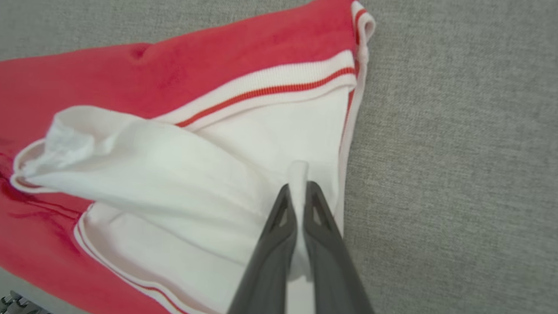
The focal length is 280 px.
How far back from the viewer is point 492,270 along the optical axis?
0.11 meters

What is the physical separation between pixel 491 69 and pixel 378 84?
49 millimetres

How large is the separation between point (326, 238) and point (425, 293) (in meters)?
0.08

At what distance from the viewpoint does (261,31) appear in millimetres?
130

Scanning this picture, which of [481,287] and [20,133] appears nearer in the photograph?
[481,287]

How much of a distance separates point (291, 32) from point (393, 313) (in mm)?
137

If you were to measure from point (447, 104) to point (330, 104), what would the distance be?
0.176 feet

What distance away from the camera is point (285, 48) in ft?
0.41

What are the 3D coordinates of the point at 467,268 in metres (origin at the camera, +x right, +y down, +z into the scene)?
(0.083, 0.049, 0.114)

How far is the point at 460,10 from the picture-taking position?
0.12 metres

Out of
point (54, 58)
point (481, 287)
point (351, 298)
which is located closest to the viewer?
point (351, 298)

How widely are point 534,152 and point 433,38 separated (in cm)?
6.6

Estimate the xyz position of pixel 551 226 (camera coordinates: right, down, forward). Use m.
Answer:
(0.114, 0.029, 0.106)

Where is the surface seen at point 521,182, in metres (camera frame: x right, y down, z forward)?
(0.103, 0.011, 0.110)

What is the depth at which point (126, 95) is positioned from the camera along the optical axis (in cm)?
15.1

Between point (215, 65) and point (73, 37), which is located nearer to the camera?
point (215, 65)

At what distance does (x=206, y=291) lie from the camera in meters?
0.14

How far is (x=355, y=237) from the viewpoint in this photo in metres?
0.13

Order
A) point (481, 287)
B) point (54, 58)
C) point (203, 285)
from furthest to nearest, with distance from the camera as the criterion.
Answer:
point (54, 58) > point (203, 285) > point (481, 287)

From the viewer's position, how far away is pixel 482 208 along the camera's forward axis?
11.4 centimetres

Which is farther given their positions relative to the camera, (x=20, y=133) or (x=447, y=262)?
(x=20, y=133)

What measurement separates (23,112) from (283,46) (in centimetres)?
17.2

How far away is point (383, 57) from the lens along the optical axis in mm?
131
